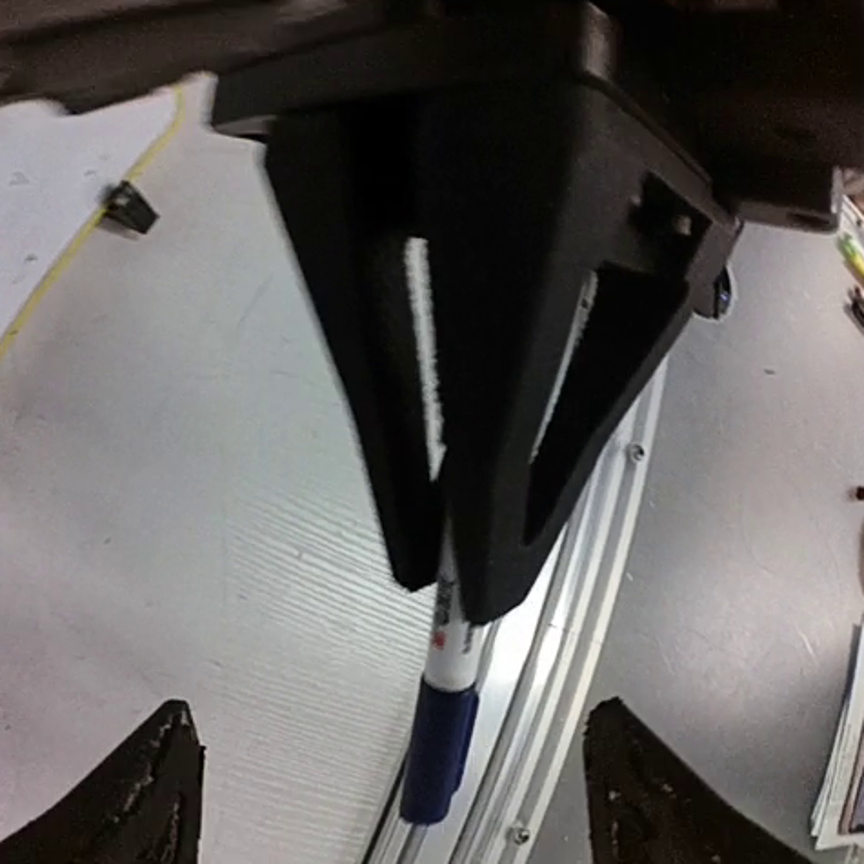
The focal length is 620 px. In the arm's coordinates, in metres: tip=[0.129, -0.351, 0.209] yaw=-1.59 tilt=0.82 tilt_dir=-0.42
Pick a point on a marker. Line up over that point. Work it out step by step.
Marker: at (448, 699)
Spot straight below the gripper: (235, 642)
Error right in the picture ≈ 0.013 m
Error up in the picture ≈ 0.003 m
Picture right, in the arm's axes = (cos(yaw), sin(yaw)) = (cos(-1.59), sin(-1.59)) = (-0.019, -1.000)
Picture up, in the arm's axes = (-sin(yaw), cos(yaw)) = (1.000, -0.019)
Move = error right × picture right + error up × picture up = 0.013 × (-0.019, -1.000) + 0.003 × (1.000, -0.019) = (0.003, -0.013) m
New position = tip + move = (0.129, -0.351) + (0.003, -0.013) = (0.132, -0.364) m
Length of the move = √(0.003² + (-0.013)²) = 0.013 m
Lined up before the move (within 0.02 m)? 0.013 < 0.02, so yes
